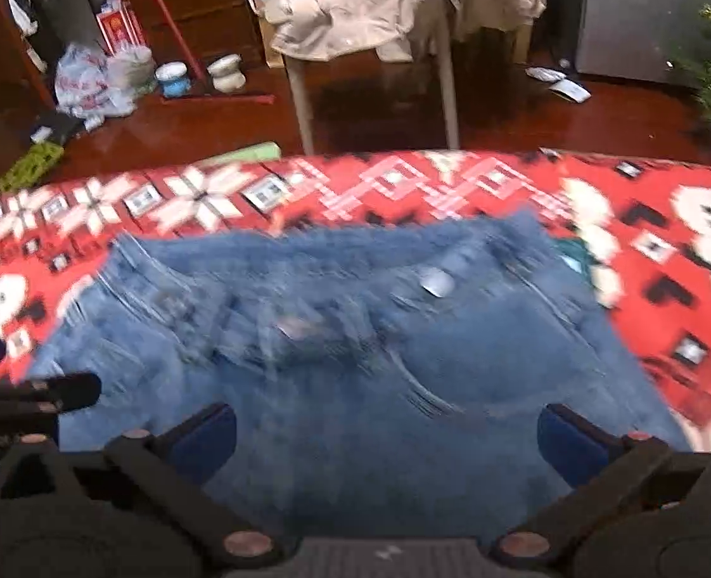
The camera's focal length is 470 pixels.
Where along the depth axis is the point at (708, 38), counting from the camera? roughly 94.3 cm
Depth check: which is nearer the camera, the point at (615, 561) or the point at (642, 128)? the point at (615, 561)
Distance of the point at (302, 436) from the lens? roughly 23.3 cm
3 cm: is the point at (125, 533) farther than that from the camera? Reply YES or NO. YES
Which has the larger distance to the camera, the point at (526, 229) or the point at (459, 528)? the point at (526, 229)
